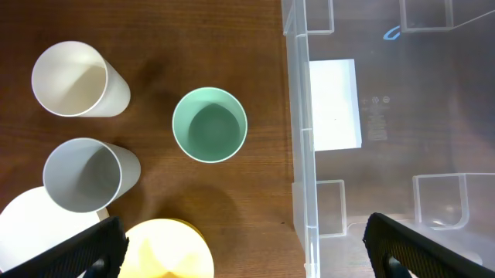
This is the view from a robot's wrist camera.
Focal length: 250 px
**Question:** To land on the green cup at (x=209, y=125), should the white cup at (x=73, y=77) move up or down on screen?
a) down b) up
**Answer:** a

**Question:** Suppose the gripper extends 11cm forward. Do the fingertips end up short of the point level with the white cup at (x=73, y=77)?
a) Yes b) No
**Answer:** a

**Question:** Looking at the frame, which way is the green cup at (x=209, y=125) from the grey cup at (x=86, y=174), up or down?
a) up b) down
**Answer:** a

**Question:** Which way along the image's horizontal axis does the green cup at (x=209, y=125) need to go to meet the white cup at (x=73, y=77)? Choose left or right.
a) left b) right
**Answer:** a

